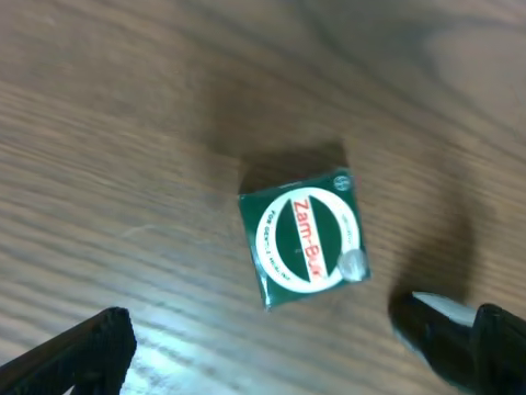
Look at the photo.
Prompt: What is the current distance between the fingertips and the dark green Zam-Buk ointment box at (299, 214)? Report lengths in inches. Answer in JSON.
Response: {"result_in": 3.8}

